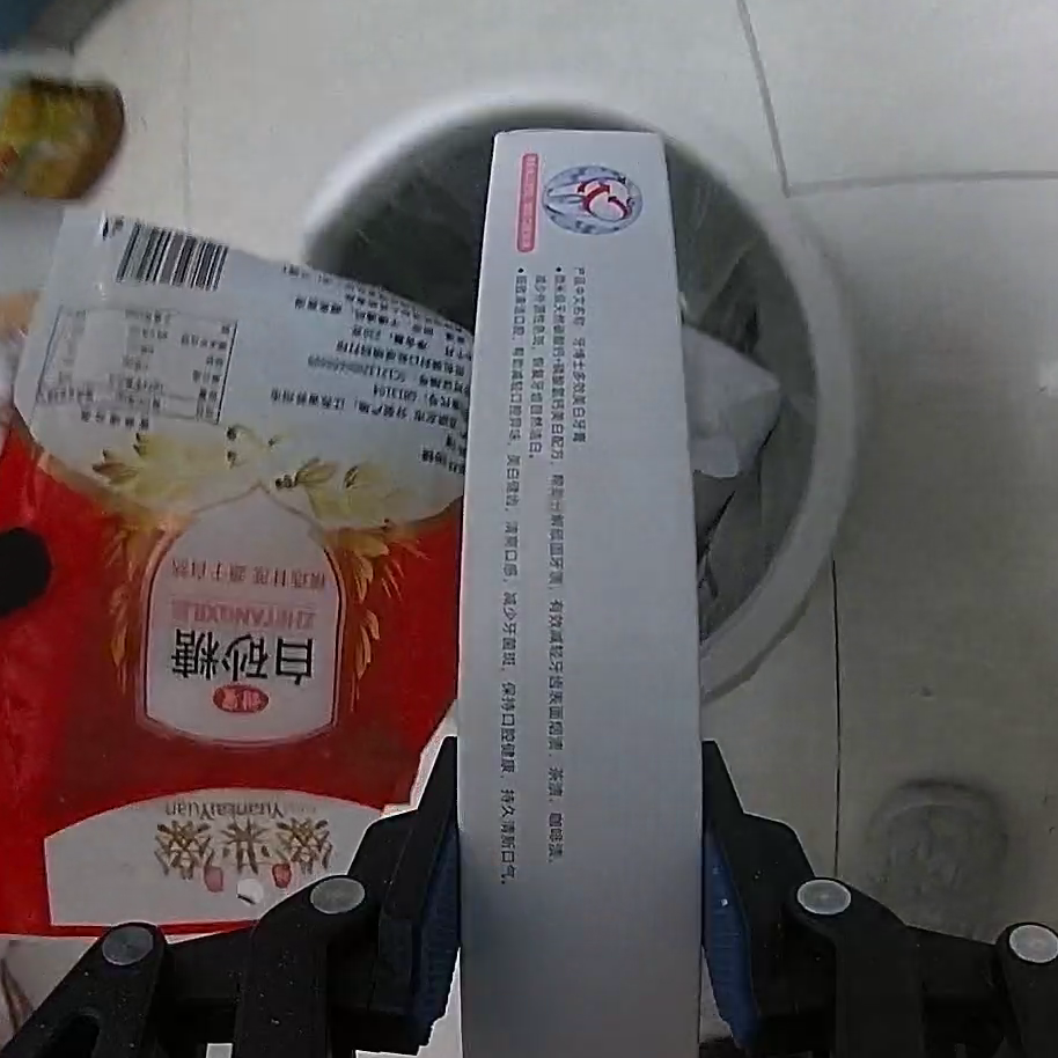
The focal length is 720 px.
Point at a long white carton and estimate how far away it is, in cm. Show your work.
Position in the image: (580, 614)
Edge pixels: (458, 691), (698, 691)
Size in pixels = 698 - 458 = 240 px
Actual size: about 3.6 cm
Distance = focal length * actual size / size in pixels = 720 * 3.6 / 240 = 10.8 cm
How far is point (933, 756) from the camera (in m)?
0.450
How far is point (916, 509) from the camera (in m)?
0.417
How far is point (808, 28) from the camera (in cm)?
35.1
